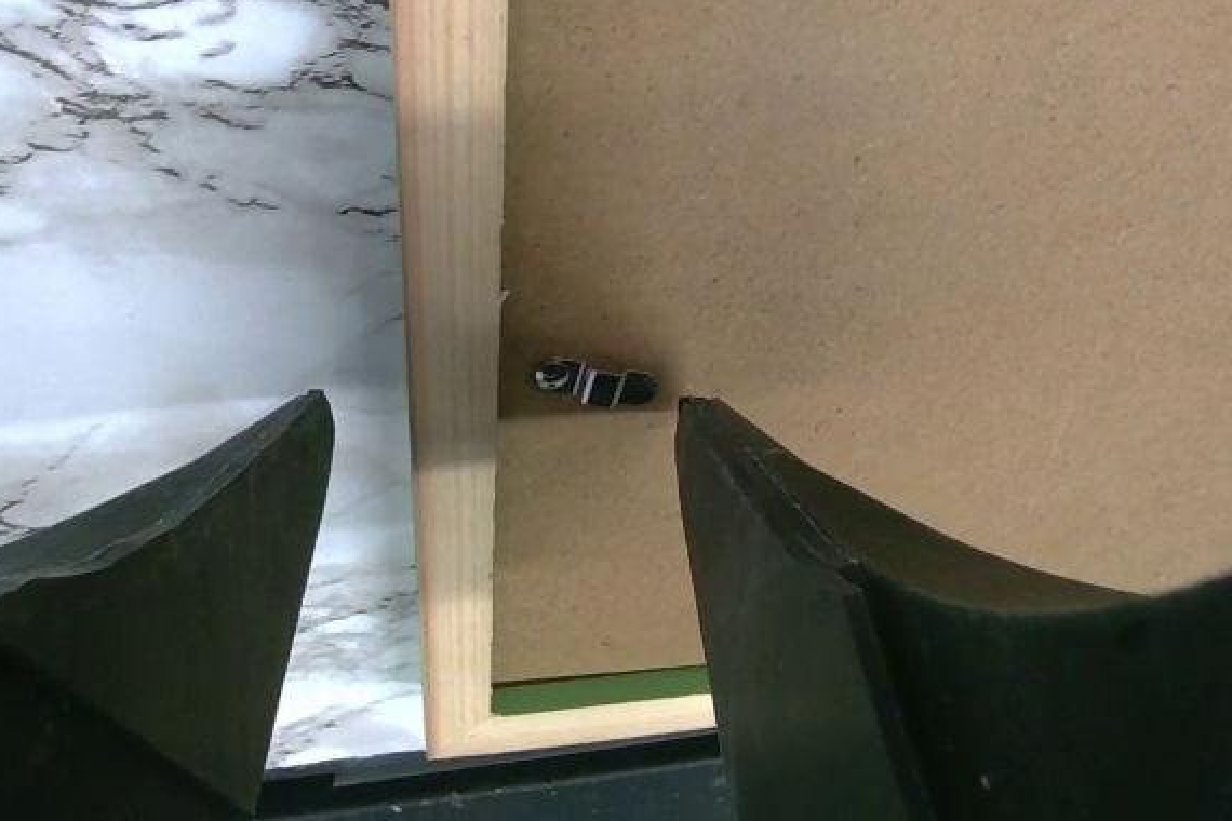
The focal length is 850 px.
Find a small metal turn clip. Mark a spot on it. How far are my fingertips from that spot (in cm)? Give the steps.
Where the fingertips would meet: pixel (509, 419), depth ≈ 14.9 cm
Small metal turn clip: pixel (571, 377), depth ≈ 15.6 cm
Ahead = object depth - fingertip depth = 15.6 - 14.9 = 0.7 cm
Right of the fingertips ≈ 1.1 cm
Down from the fingertips ≈ -0.7 cm
Distance = sqrt(ahead^2 + right^2 + down^2) = sqrt(0.7^2 + 1.1^2 + (-0.7)^2) = 1.5 cm
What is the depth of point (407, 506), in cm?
18.0
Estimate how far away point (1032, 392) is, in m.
0.176
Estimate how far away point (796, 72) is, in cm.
13.3
